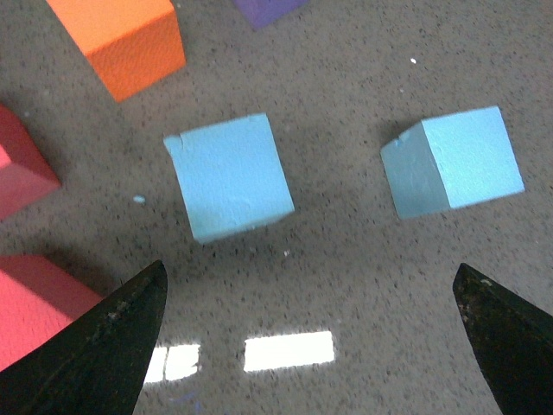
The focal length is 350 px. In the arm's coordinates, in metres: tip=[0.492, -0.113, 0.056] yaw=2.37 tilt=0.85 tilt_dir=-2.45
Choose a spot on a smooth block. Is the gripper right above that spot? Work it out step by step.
Smooth block: at (231, 177)
Going straight down, the gripper lands at: (261, 305)
Offset right in the picture ≈ -0.025 m
Offset up in the picture ≈ 0.062 m
Picture right, in the arm's axes = (cos(yaw), sin(yaw)) = (cos(2.37), sin(2.37)) = (-0.717, 0.697)
Picture up, in the arm's axes = (-sin(yaw), cos(yaw)) = (-0.697, -0.717)
Move = offset right × picture right + offset up × picture up = -0.025 × (-0.717, 0.697) + 0.062 × (-0.697, -0.717) = (-0.025, -0.062) m
New position = tip + move = (0.492, -0.113) + (-0.025, -0.062) = (0.467, -0.175) m
Distance to move = √((-0.025)² + (-0.062)²) = 0.067 m
Lined up (within 0.02 m)? 0.067 ≥ 0.02, so no
